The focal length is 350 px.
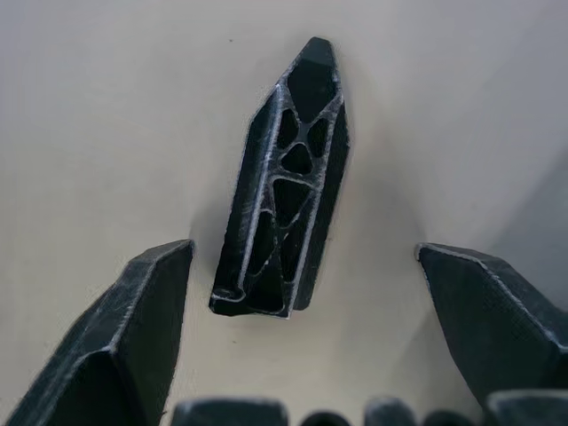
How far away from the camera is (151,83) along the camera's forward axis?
0.100 meters

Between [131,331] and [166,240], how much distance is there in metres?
0.047

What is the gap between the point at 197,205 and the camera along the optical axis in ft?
0.344

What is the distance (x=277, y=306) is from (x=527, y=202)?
0.077 m

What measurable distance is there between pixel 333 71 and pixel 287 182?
0.096ft

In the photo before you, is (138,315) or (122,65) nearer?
(138,315)

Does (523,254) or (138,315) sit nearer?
(138,315)

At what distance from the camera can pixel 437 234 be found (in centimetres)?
10.2

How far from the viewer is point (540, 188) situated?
9.8 centimetres

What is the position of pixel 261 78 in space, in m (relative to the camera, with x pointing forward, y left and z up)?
(0.098, 0.007, 0.037)

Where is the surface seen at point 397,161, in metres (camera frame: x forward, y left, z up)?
(0.099, -0.032, 0.014)

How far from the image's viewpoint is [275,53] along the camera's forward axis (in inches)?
3.80

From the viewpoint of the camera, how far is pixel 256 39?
9.6cm

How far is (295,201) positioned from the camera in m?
0.085

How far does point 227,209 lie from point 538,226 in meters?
0.090

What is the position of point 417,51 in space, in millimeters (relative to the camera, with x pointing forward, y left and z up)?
(94, -36, 43)

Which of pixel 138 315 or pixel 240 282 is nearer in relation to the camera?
pixel 138 315

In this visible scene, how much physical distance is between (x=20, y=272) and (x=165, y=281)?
0.065 m

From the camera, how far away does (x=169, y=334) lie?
8.2 cm

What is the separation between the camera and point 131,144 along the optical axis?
0.337 ft

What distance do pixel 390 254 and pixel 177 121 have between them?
0.241 ft
